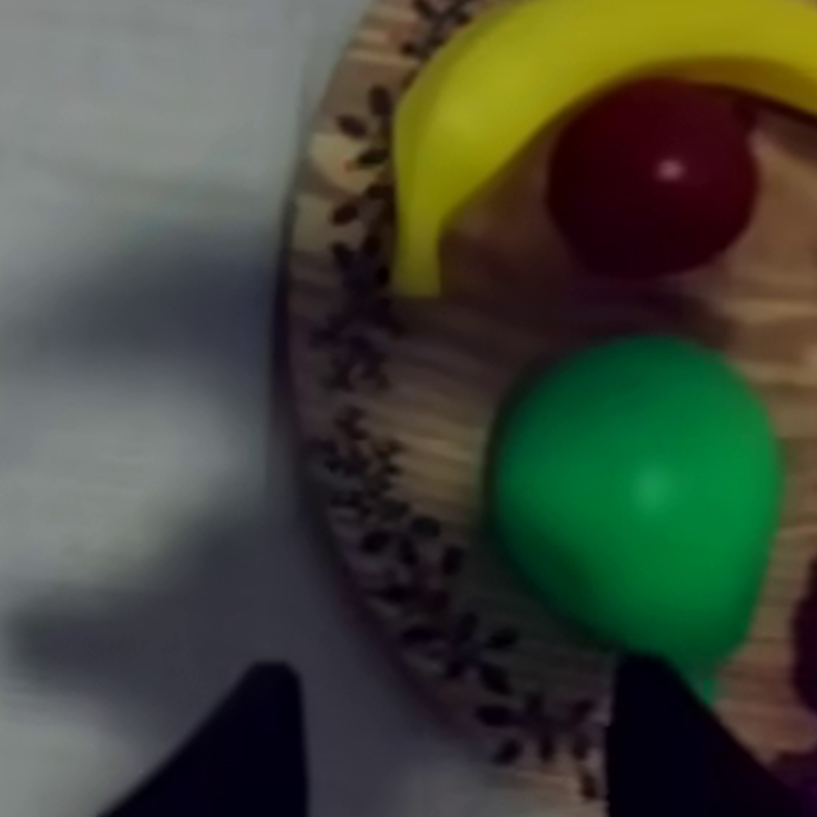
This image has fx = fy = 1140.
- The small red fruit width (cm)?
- around 4.9 cm
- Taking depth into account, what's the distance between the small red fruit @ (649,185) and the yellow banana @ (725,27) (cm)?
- around 4.7 cm
